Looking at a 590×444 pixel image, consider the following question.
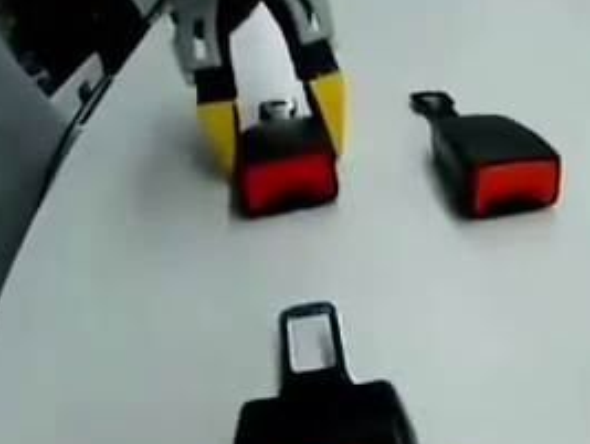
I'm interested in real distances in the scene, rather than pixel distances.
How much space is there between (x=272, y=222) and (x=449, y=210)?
0.285ft

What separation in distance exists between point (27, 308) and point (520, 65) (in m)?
0.42

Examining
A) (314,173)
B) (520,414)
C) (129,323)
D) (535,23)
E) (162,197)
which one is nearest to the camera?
(520,414)

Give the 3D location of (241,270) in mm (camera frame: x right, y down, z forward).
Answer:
(-24, 21, 206)

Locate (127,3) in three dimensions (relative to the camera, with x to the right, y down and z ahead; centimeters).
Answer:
(-40.8, -53.9, 99.4)

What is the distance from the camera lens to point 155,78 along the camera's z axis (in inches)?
20.06

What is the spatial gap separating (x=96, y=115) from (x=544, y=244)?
1.397 feet

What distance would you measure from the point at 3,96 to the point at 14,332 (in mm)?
236

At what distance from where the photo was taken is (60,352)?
0.600 ft

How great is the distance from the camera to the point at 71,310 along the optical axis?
0.20 m

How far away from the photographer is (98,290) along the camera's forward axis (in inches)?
8.37

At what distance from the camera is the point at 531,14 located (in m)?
0.54

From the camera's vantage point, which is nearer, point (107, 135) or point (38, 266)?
point (38, 266)

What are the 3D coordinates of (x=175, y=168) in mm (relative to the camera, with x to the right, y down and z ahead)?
(-79, -36, 300)

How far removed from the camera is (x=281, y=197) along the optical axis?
9.03 inches

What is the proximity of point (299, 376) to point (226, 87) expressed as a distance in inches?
6.82

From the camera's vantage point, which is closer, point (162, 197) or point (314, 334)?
point (314, 334)

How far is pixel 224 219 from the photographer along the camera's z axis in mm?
241

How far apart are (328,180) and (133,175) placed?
0.491 feet

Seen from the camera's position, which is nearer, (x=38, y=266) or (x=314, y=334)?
(x=314, y=334)

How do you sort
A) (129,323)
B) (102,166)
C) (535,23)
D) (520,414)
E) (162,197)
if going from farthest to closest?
(535,23) → (102,166) → (162,197) → (129,323) → (520,414)

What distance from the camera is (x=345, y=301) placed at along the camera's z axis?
0.18 m

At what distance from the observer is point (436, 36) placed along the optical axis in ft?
1.54
